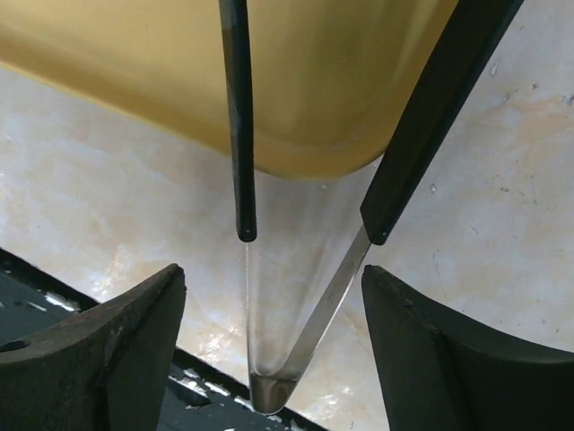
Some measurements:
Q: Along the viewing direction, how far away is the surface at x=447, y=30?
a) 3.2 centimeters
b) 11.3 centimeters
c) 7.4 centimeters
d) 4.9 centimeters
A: b)
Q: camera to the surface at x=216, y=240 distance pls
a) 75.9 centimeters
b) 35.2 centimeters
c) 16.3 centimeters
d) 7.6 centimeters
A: c)
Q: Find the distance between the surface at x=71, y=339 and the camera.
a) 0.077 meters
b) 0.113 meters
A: a)
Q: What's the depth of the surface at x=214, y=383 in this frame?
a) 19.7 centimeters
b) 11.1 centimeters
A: a)
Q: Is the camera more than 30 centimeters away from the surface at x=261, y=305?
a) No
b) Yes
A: a)
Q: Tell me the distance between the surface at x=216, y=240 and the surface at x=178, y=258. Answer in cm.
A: 1.9 centimeters
